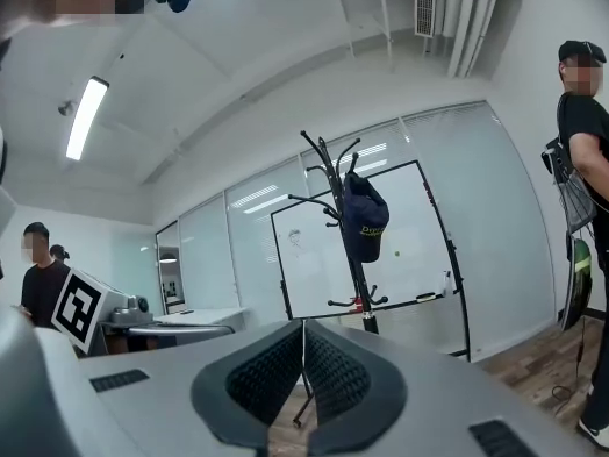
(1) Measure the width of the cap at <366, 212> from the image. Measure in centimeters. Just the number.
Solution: 12.9
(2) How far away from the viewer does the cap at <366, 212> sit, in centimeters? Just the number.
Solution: 46.0
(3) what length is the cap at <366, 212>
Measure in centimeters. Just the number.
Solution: 25.1
